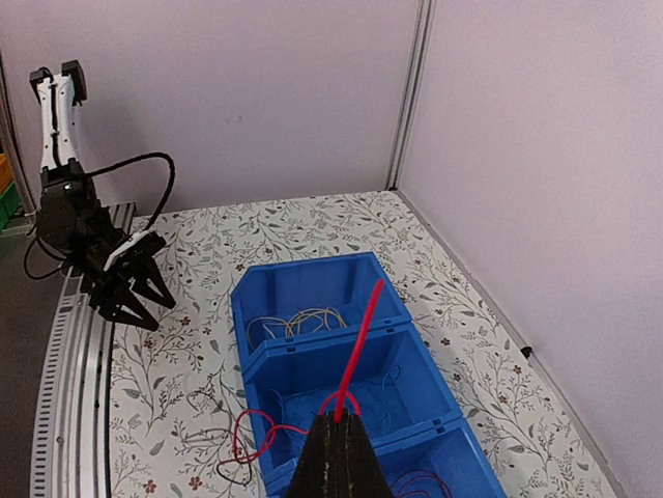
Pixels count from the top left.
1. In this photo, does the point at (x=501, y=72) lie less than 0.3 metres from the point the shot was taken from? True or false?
false
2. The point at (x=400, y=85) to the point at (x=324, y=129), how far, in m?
0.235 metres
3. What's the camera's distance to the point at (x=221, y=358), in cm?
51.7 centimetres
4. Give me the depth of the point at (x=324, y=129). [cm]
87.7 centimetres
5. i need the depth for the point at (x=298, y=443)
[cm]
42.3 centimetres
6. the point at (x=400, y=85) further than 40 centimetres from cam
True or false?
true
